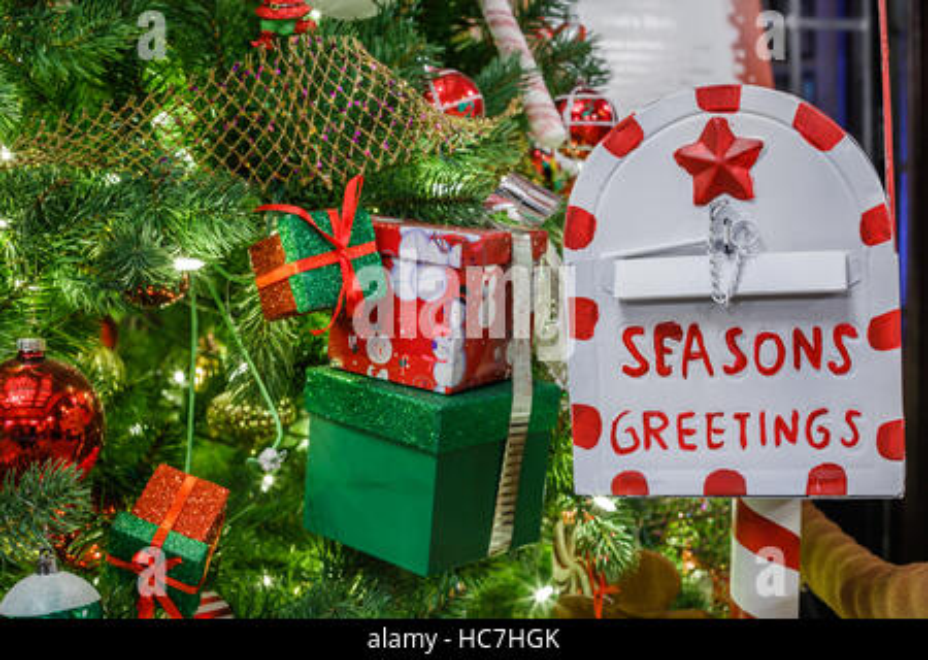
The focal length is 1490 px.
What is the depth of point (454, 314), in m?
1.064
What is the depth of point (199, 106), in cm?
113.5
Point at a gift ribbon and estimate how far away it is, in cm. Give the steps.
Pixel: (518, 394)
Endpoints: (506, 551), (526, 234)
Size in pixels = √((526 - 506)² + (551 - 234)²) = 318 px
Actual size ≈ 23.8 cm
Distance = focal length · actual size / size in pixels = 1490 · 23.8 / 318 = 111.5 cm
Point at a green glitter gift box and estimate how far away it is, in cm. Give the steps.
Pixel: (419, 467)
Endpoints: (308, 460), (543, 477)
Size in pixels = √((543 - 308)² + (477 - 460)²) = 236 px
Actual size ≈ 17.5 cm
Distance = focal length · actual size / size in pixels = 1490 · 17.5 / 236 = 110.5 cm
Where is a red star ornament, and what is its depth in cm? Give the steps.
Pixel: (720, 163)
Endpoints: (716, 118), (722, 192)
Size in pixels = √((722 - 716)² + (192 - 118)²) = 74 px
Actual size ≈ 5.0 cm
Distance = focal length · actual size / size in pixels = 1490 · 5.0 / 74 = 100.7 cm
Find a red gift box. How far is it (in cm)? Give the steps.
Pixel: (436, 308)
Endpoints: (363, 374), (543, 232)
Size in pixels = √((543 - 363)² + (374 - 232)²) = 229 px
Actual size ≈ 16.7 cm
Distance = focal length · actual size / size in pixels = 1490 · 16.7 / 229 = 108.7 cm
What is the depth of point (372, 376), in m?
1.116
